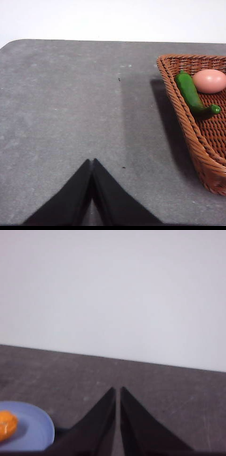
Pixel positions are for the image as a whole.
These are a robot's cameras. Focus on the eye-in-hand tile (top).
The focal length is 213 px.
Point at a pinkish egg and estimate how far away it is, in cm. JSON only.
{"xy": [210, 80], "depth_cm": 36.8}
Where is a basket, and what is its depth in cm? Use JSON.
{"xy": [185, 127], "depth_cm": 23.6}
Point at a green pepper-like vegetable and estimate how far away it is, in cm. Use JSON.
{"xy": [192, 94], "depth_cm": 34.2}
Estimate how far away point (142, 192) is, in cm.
23.8
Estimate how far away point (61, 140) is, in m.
0.307
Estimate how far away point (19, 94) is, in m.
0.414
